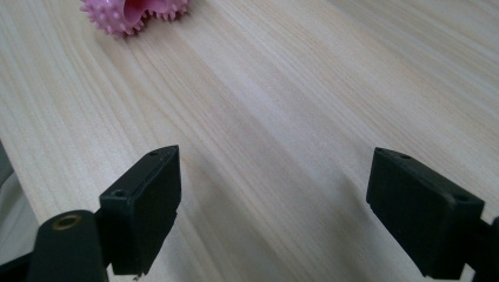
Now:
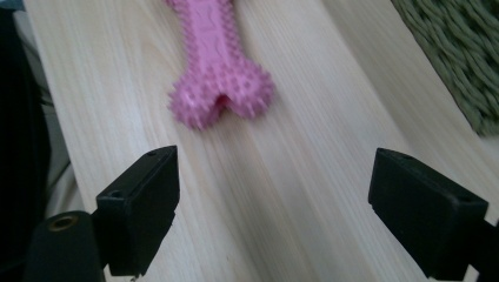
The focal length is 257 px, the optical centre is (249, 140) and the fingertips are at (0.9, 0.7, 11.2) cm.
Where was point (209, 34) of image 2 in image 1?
out of view
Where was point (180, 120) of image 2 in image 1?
[99, 26]
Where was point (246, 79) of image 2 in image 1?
out of view
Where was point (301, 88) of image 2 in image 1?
out of view
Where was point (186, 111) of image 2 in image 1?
[103, 12]
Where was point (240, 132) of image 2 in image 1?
[169, 35]
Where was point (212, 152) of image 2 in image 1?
[143, 58]
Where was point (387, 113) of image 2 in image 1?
out of view
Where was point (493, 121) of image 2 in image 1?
out of view
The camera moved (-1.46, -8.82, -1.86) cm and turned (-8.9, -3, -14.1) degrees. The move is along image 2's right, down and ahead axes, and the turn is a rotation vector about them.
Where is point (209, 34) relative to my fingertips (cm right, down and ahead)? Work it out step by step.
In image 1: out of view, so can't triangulate
Estimated depth: about 14.4 cm
Right of the camera = (x - centre x) * depth / focal length = (209 - 249) * 14.4 / 257 = -2.2 cm
Down from the camera = (y - centre y) * depth / focal length = (34 - 140) * 14.4 / 257 = -5.9 cm
From the fingertips = (right, down, depth) - fingertips = (-2.2, -5.9, 14.4) - (0.9, 0.7, 11.2) = (-3.1, -6.6, 3.2) cm
Is that point where the fingertips would close? no
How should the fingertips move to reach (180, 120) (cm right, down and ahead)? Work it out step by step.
In image 1: (99, 26)
Lens distortion: small
With the camera's turn undone = (99, 26) rotated by (8.9, 3, 14.1) degrees = (142, -57)
Shift in y = -57 - 120 = -177 px
Pixels from centre = -57 - 140 = -197 px
Depth = (focal length * move down - pixels from centre * move ahead) / shift = (257 * (-8.82) - (-197) * (-1.86)) / (-177) = (-2266.74 - 366.42) / (-177) = -2633.16 / (-177) = 14.9 cm
Right of the camera = (x - centre x) * depth / focal length = (180 - 249) * 14.9 / 257 = -4.0 cm
Down from the camera = (y - centre y) * depth / focal length = (120 - 140) * 14.9 / 257 = -1.2 cm
From the fingertips = (right, down, depth) - fingertips = (-4.0, -1.2, 14.9) - (0.9, 0.7, 11.2) = (-4.9, -1.9, 3.7) cm
Is that point where the fingertips would close? no
